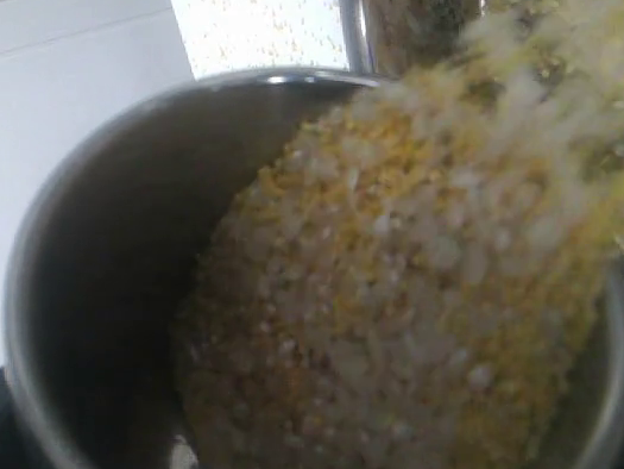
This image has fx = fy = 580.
Prompt: How much farther off is the surface at (77,38) than the surface at (416,467)?
Response: ~67.1 cm

Prompt: Judging from the image, how far is the surface at (94,4) from the surface at (77,38)?
Response: ~5.2 cm

Prompt: Give me the depth of the surface at (27,131).
Response: ~72.4 cm

Prompt: How far into the scene is the surface at (346,319), counting from the camera?
Response: ~8.0 cm

